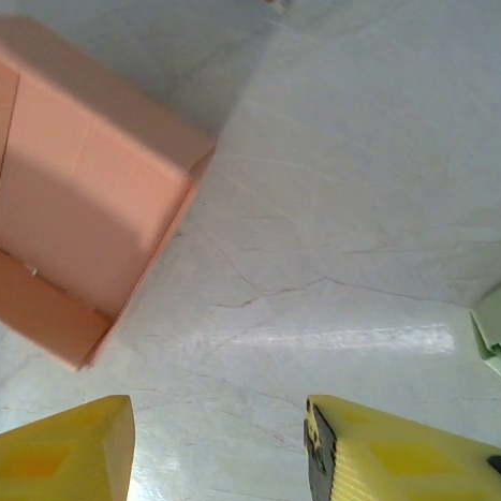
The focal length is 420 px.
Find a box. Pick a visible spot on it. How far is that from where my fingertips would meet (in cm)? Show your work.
Where the fingertips would meet: pixel (217, 417), depth ≈ 9.3 cm
Box: pixel (33, 179), depth ≈ 23.4 cm
Ahead = object depth - fingertip depth = 23.4 - 9.3 = 14.1 cm
Right of the fingertips ≈ -10.0 cm
Down from the fingertips ≈ -7.9 cm
Straight-line distance = √(ahead² + right² + down²) = √(14.1² + (-10.0)² + (-7.9)²) = 19.0 cm
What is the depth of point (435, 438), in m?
0.07
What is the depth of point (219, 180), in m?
0.22
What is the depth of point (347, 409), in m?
0.08
